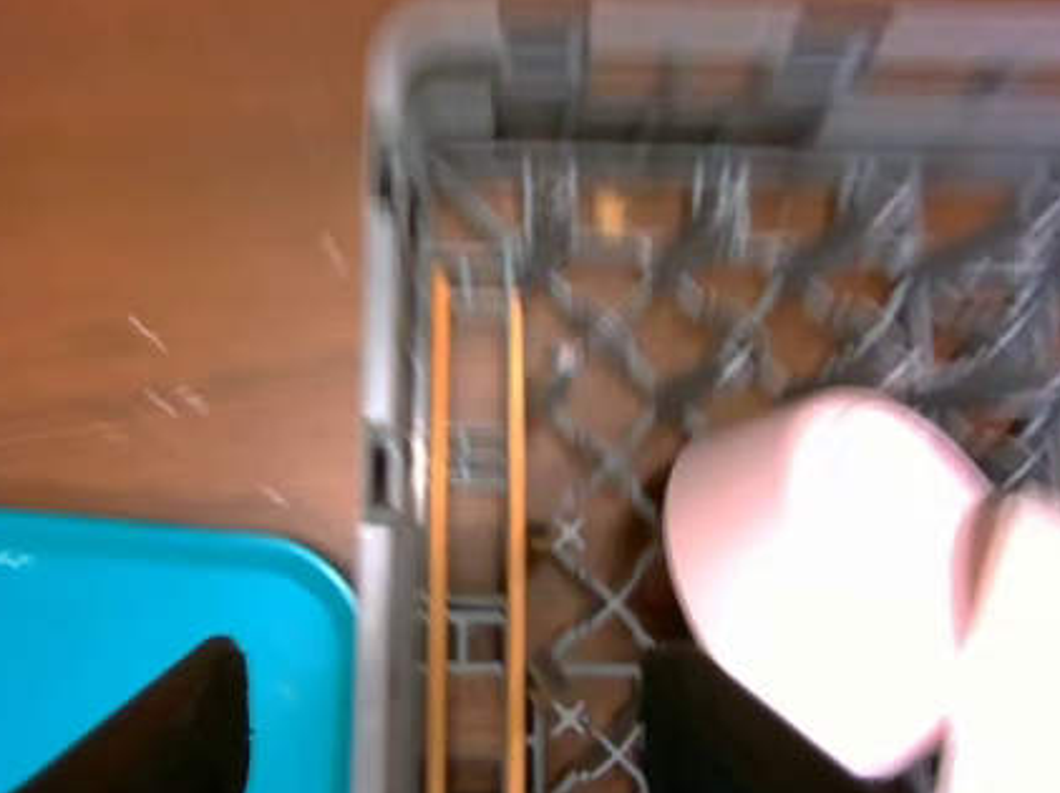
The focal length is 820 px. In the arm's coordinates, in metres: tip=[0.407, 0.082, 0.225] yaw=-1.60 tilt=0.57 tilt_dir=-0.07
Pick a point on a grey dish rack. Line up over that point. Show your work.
Grey dish rack: pixel (794, 195)
Going straight down, the gripper lands at: (430, 558)
Gap right in the picture ≈ 0.149 m
Gap up in the picture ≈ 0.146 m
Picture right, in the arm's axes = (cos(yaw), sin(yaw)) = (cos(-1.60), sin(-1.60)) = (-0.029, -1.000)
Picture up, in the arm's axes = (-sin(yaw), cos(yaw)) = (1.000, -0.029)
Move = gap right * picture right + gap up * picture up = 0.149 * (-0.029, -1.000) + 0.146 * (1.000, -0.029) = (0.142, -0.153) m
New position = tip + move = (0.407, 0.082) + (0.142, -0.153) = (0.549, -0.071) m
Distance to move = sqrt(0.142^2 + (-0.153)^2) = 0.209 m
Already lined up (within 0.02 m)? 0.209 >= 0.02, so no
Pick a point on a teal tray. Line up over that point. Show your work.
Teal tray: pixel (6, 615)
Going straight down, the gripper lands at: (430, 558)
Gap right in the picture ≈ -0.169 m
Gap up in the picture ≈ -0.025 m
Picture right, in the arm's axes = (cos(yaw), sin(yaw)) = (cos(-1.60), sin(-1.60)) = (-0.029, -1.000)
Picture up, in the arm's axes = (-sin(yaw), cos(yaw)) = (1.000, -0.029)
Move = gap right * picture right + gap up * picture up = -0.169 * (-0.029, -1.000) + (-0.025) * (1.000, -0.029) = (-0.020, 0.170) m
New position = tip + move = (0.407, 0.082) + (-0.020, 0.170) = (0.387, 0.252) m
Distance to move = sqrt((-0.020)^2 + 0.170^2) = 0.171 m
Already lined up (within 0.02 m)? 0.171 >= 0.02, so no
